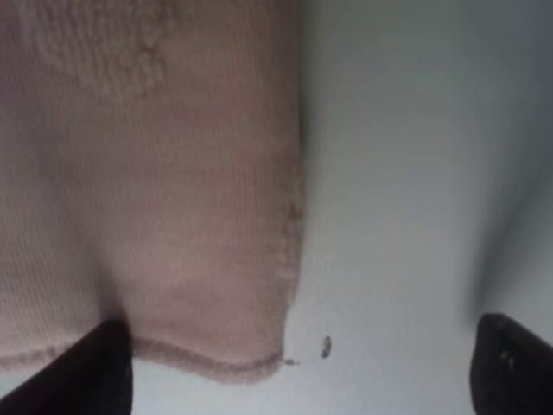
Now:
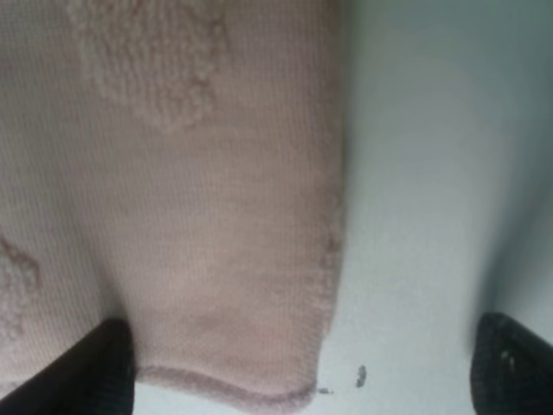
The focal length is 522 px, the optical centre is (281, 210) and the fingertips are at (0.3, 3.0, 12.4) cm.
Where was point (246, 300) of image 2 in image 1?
[210, 272]
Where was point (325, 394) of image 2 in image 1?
[291, 365]
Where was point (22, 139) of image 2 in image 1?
out of view
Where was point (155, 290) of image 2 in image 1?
[117, 262]
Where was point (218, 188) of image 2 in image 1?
[173, 159]
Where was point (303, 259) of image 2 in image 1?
[265, 229]
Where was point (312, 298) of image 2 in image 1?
[275, 268]
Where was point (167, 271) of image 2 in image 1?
[126, 245]
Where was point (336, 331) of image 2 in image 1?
[301, 302]
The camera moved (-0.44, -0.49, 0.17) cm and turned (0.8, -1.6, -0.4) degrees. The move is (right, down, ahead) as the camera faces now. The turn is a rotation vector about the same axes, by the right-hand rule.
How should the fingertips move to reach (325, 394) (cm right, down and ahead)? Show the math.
Match in image 1: (291, 365)
Lens distortion: small
Corrected for the turn = (291, 365) rotated by (-0.8, 1.6, 0.4) degrees = (305, 373)
Parallax in y = 373 - 394 = -21 px
Pixels from centre = 373 - 210 = 163 px
Depth = (focal length * move down - pixels from centre * move ahead) / parallax = (522 * (-0.49) - 163 * 0.17) / (-21) = (-255.78 - 27.71) / (-21) = -283.49 / (-21) = 13.5 cm
Right of the camera = (x - centre x) * depth / focal length = (325 - 281) * 13.5 / 522 = 1.1 cm
Down from the camera = (y - centre y) * depth / focal length = (394 - 210) * 13.5 / 522 = 4.8 cm
Offset = (right, down, depth) - fingertips = (1.1, 4.8, 13.5) - (0.3, 3.0, 12.4) = (0.8, 1.8, 1.1) cm
If I closed now, would that point be between the fingertips? no
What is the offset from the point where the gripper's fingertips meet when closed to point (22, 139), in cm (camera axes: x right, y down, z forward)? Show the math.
Match in image 1: out of view, so can't triangulate
Depth by eye ≈ 10.5 cm
Right of the camera = (x - centre x) * depth / focal length = (22 - 281) * 10.5 / 522 = -5.2 cm
Down from the camera = (y - centre y) * depth / focal length = (139 - 210) * 10.5 / 522 = -1.4 cm
Offset = (right, down, depth) - fingertips = (-5.2, -1.4, 10.5) - (0.3, 3.0, 12.4) = (-5.5, -4.4, -1.9) cm
If I closed now, would that point be between the fingertips? no
